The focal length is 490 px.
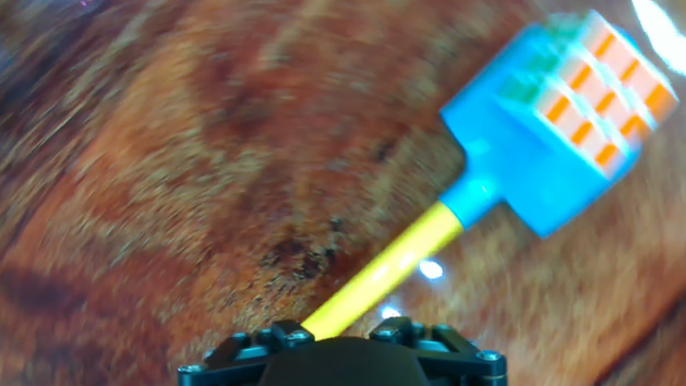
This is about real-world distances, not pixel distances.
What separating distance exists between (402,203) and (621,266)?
0.155m

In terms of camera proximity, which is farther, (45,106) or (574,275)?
(574,275)

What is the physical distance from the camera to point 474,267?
1.060 feet

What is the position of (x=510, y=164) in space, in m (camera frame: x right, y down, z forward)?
(0.105, -0.018, 0.309)

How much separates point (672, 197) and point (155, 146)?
1.116ft

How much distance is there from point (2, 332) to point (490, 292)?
30.6cm

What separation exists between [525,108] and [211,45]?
189 millimetres

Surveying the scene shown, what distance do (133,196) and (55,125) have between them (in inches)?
2.44

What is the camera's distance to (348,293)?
0.973ft

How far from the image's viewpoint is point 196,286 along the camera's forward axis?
1.010ft

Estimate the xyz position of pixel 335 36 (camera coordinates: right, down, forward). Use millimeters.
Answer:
(-5, -98, 312)

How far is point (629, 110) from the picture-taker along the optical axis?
253 millimetres

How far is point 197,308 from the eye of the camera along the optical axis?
1.011 ft

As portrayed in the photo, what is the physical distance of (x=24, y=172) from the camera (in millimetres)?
298

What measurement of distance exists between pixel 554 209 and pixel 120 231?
0.271 m

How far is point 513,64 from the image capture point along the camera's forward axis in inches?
11.70

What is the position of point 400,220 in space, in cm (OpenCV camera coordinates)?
(3.8, 1.8, 31.9)

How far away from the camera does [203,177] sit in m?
0.308

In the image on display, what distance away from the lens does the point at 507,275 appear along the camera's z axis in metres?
0.325
